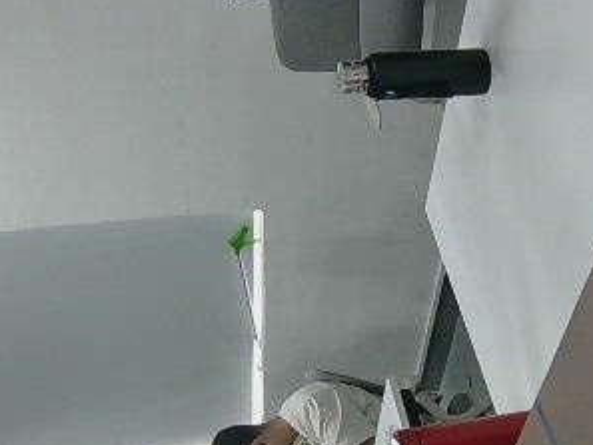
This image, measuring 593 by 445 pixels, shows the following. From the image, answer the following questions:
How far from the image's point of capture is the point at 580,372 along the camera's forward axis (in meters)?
0.922

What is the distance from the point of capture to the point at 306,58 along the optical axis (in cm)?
267.1

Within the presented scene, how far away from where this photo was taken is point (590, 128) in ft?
3.536

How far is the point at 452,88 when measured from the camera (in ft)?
4.545

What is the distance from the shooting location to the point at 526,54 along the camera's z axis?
4.087 ft

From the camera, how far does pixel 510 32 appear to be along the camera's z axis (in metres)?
1.296

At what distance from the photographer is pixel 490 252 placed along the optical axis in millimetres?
1443

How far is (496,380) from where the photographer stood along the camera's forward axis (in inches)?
57.30
